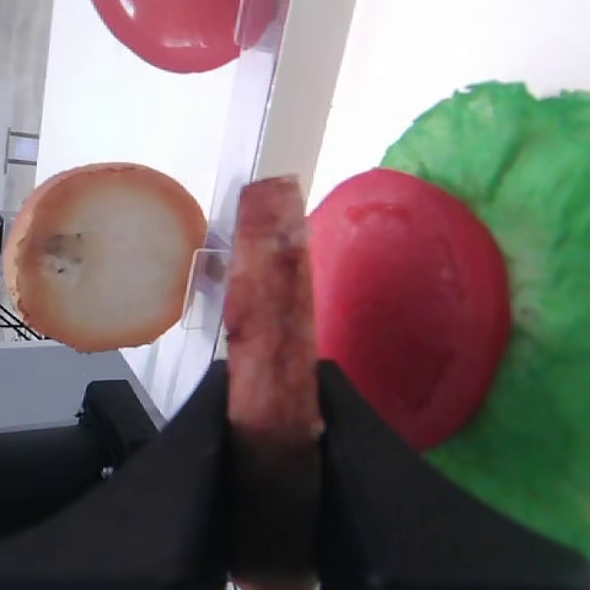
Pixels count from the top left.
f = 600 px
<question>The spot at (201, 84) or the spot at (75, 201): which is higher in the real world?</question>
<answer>spot at (75, 201)</answer>
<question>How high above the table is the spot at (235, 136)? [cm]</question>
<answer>2.4</answer>
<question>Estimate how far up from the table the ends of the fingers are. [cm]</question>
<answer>8.2</answer>
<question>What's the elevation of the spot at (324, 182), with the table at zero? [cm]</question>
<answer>0.0</answer>
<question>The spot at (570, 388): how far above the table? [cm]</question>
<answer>2.1</answer>
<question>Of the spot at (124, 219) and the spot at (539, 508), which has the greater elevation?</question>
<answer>spot at (124, 219)</answer>
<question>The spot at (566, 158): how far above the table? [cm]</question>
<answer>1.9</answer>
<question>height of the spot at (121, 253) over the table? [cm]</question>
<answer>5.3</answer>
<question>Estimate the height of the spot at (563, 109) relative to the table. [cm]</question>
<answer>1.9</answer>
